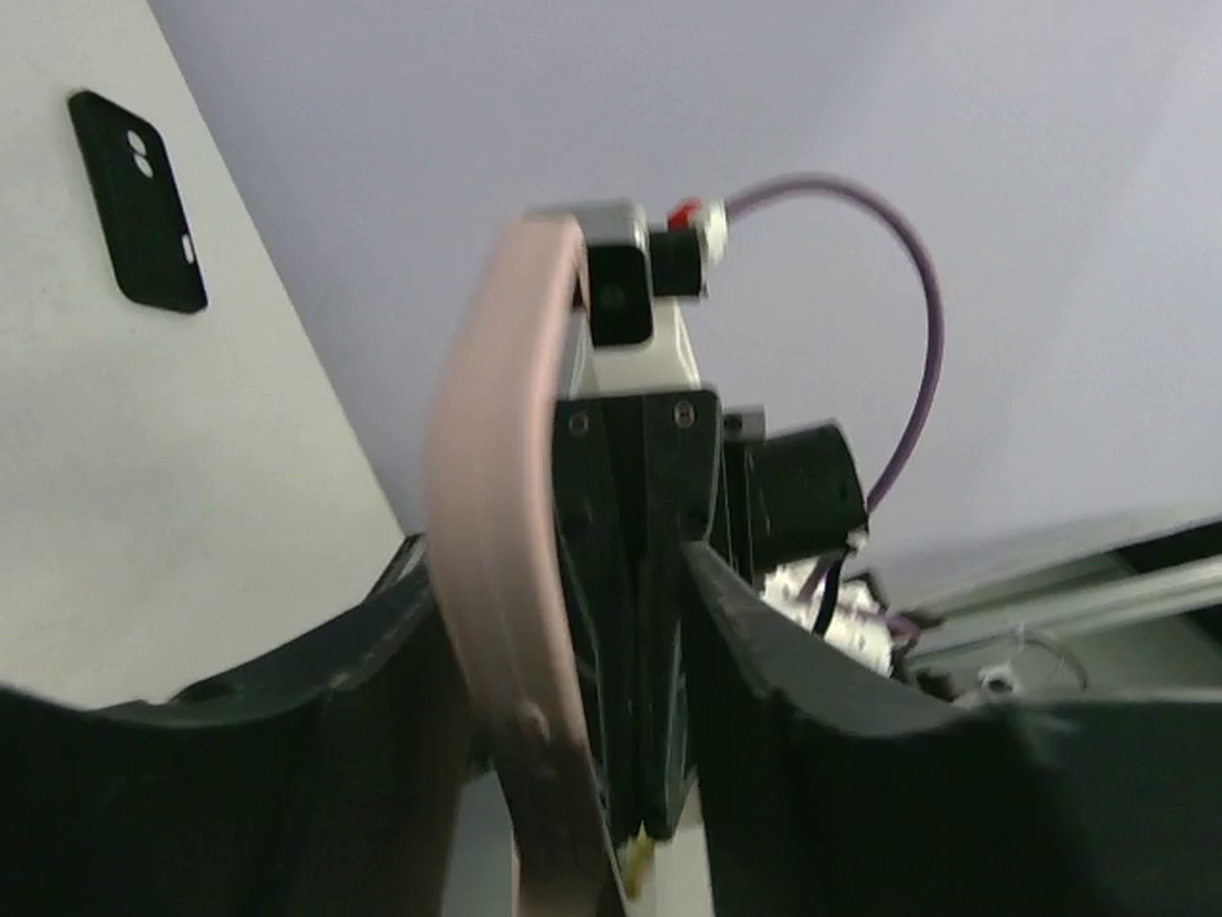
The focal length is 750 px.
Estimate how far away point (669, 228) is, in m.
0.23
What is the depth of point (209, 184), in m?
0.63
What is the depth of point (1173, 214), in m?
0.74
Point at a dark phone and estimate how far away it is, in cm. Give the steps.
Pixel: (149, 247)
Edges: (110, 101), (167, 309)
Apparent size = sqrt((167 - 110)^2 + (309 - 101)^2) = 216 px
Actual size ≈ 15.4 cm
Depth = focal length * actual size / apparent size = 750 * 15.4 / 216 = 53.5 cm
